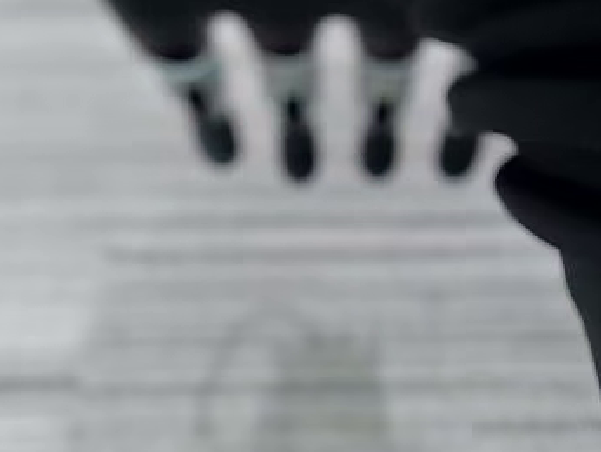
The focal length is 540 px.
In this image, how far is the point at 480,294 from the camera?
42.5 cm

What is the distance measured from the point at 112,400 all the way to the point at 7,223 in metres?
0.201

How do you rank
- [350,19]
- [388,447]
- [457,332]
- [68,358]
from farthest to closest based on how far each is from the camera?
[68,358] > [457,332] > [388,447] > [350,19]

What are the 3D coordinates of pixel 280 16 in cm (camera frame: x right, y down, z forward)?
(-0.4, -4.4, 11.9)

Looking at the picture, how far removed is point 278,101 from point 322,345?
289mm

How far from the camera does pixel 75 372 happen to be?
44.7 centimetres

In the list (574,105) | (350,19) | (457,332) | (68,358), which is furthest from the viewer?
(68,358)

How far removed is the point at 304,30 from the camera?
125mm

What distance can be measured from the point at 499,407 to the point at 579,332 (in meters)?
0.088

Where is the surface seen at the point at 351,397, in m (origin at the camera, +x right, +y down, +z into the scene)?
(0.039, 0.131, 0.404)

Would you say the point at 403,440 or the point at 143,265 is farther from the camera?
the point at 143,265

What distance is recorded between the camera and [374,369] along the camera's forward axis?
411 mm

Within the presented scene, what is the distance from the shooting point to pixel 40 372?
452 mm

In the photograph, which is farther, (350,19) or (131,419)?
(131,419)

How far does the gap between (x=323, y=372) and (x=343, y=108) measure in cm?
25.6

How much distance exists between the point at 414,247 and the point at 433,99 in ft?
0.515

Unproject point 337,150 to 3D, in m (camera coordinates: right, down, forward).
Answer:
(0.036, -0.070, 0.510)

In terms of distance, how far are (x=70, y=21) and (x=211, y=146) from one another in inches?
21.61

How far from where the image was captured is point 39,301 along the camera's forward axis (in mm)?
483

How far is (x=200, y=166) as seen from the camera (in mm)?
527

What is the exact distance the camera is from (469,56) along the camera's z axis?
8.2 cm

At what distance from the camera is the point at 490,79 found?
78 mm

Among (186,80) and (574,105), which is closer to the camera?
(574,105)
